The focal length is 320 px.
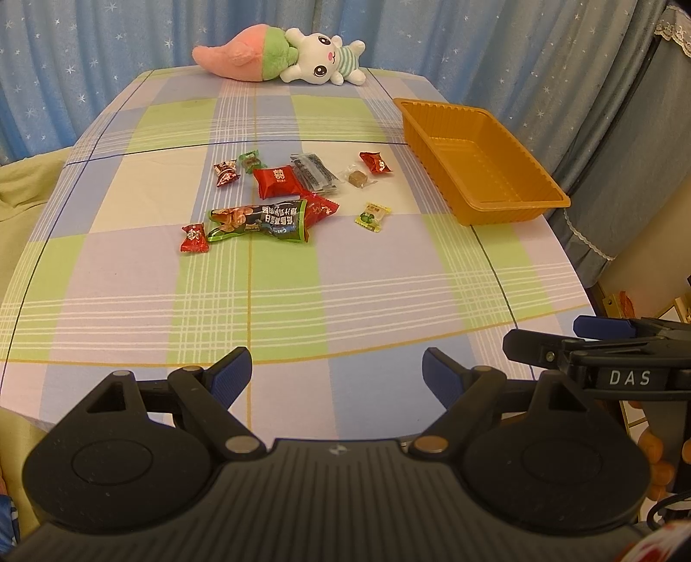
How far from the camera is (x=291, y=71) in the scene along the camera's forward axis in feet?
1.93

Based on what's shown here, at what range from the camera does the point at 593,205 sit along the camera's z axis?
1013 mm

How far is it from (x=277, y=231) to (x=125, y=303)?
185 millimetres

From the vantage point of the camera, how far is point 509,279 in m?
0.37

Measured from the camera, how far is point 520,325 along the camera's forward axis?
33.5 cm

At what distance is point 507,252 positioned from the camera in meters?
0.40

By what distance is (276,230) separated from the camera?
34.7 centimetres

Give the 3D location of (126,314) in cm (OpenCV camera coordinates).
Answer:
(-21.6, 4.2, 27.9)

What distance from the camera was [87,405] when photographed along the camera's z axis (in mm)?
64

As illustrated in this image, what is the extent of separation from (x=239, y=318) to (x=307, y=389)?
0.309ft

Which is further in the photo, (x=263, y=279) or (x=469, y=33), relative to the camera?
(x=469, y=33)

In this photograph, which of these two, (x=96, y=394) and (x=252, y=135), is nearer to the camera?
(x=96, y=394)

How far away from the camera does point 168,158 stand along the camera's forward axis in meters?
0.42

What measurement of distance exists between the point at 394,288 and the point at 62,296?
386mm

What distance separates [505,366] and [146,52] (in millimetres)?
1075

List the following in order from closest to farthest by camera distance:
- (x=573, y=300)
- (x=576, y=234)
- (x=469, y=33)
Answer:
(x=573, y=300) → (x=469, y=33) → (x=576, y=234)

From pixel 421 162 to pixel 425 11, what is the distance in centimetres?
58.1

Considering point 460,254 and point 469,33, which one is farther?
point 469,33

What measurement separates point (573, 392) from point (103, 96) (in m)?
1.18

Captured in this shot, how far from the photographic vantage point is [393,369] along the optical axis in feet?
0.95

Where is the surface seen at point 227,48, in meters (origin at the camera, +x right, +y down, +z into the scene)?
(-0.230, -0.472, 0.527)

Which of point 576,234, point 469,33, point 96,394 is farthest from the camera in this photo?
point 576,234

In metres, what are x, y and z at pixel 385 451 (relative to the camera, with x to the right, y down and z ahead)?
(0.010, 0.036, 0.058)
